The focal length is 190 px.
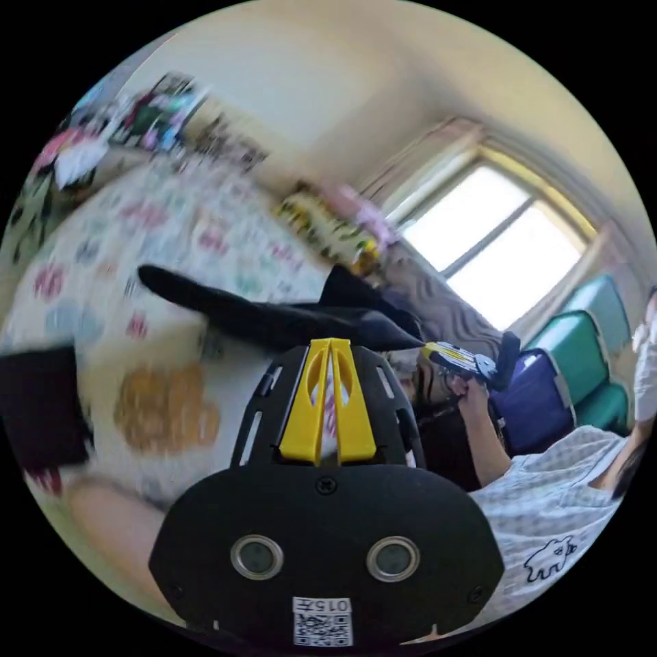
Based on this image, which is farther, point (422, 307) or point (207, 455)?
point (422, 307)

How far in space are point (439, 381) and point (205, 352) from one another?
136.3 centimetres

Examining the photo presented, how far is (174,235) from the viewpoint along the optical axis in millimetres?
530

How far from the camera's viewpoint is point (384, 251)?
1.755 meters

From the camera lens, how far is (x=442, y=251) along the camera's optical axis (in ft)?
6.118

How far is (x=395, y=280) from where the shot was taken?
62.20 inches

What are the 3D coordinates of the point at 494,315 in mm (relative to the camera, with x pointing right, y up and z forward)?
(1607, 202, 1494)

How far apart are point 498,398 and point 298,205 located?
2.108 m

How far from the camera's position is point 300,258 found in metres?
1.236

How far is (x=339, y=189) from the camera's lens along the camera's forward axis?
65.02 inches

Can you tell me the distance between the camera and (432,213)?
1940 mm

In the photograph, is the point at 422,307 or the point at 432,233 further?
the point at 432,233

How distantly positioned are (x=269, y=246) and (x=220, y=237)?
0.340 m

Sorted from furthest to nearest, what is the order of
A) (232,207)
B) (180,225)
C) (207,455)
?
1. (232,207)
2. (180,225)
3. (207,455)

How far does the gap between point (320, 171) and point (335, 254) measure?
1553mm

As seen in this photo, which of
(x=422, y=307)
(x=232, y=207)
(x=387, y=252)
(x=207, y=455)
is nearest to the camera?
(x=207, y=455)

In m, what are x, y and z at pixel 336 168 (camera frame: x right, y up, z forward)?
(0.063, 2.279, 2.046)

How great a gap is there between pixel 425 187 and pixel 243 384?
2.731 meters

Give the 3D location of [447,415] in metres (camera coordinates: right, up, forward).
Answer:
(0.618, -0.424, 0.871)

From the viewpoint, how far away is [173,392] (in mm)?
312

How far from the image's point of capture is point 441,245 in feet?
6.144

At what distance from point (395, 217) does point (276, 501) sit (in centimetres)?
264.9

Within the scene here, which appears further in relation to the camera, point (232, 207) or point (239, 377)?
point (232, 207)
